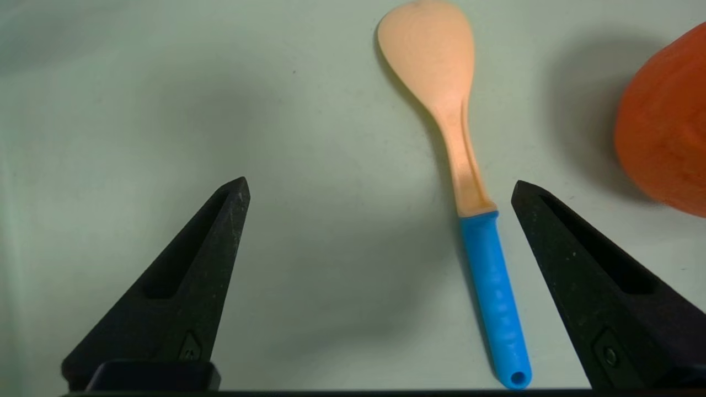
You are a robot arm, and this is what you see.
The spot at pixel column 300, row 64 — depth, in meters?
about 0.170 m

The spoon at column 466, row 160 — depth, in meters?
about 0.153 m

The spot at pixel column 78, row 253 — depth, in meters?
about 0.168 m

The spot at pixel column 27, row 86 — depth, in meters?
about 0.176 m

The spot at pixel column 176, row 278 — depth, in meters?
about 0.079 m

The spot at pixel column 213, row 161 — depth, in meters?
about 0.169 m

